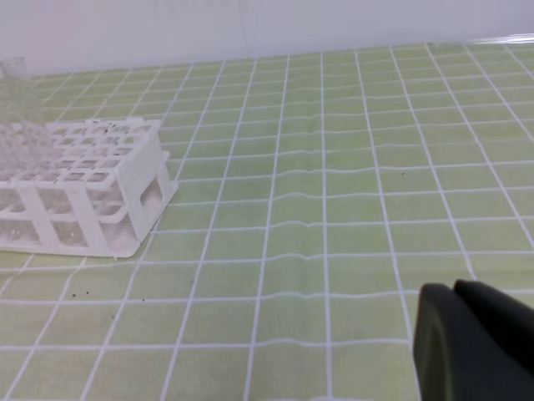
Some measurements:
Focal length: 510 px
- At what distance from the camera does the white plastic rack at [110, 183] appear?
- 37.3 cm
